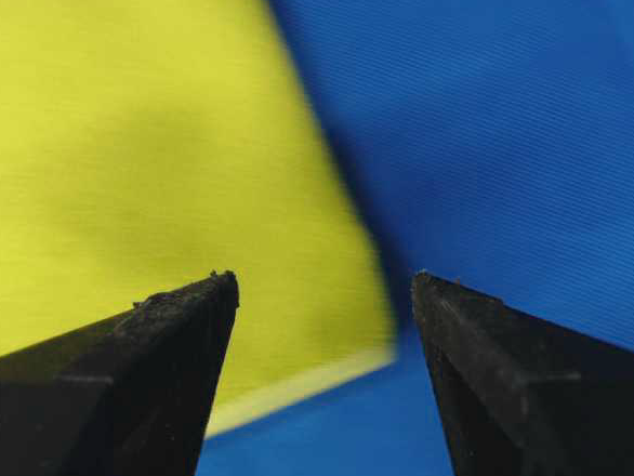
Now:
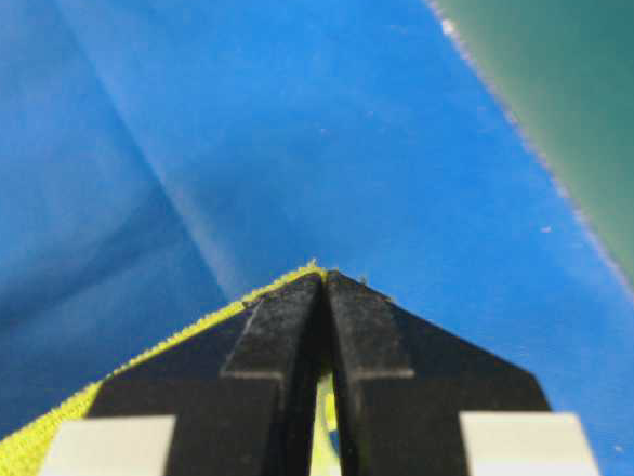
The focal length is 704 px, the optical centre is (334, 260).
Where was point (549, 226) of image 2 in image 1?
out of view
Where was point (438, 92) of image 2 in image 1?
out of view
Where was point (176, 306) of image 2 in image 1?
[610, 110]
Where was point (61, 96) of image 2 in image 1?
out of view
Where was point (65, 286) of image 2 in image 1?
[476, 64]
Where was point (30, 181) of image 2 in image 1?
out of view
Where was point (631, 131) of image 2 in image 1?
out of view
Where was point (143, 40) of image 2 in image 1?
out of view
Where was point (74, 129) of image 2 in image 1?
out of view
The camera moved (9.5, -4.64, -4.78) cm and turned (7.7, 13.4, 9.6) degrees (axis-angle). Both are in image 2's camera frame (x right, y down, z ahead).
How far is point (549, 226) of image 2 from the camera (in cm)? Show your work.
Match in image 1: out of view, so can't triangulate
Estimated depth: about 33.8 cm
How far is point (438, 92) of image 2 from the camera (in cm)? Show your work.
Match in image 1: out of view, so can't triangulate
Estimated depth: about 35.2 cm
